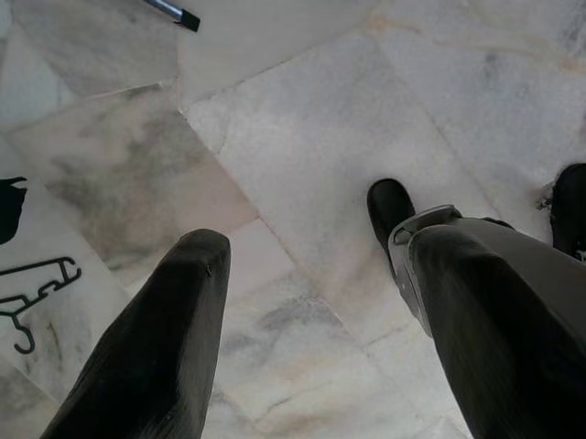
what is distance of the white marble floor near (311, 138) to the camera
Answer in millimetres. ~614 millimetres
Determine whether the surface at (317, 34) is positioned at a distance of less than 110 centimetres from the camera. Yes
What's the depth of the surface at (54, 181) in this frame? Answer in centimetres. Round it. ~68 centimetres
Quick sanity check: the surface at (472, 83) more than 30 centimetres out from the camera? Yes
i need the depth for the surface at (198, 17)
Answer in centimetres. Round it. ~60 centimetres
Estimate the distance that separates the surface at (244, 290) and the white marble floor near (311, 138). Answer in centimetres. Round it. ~29 centimetres
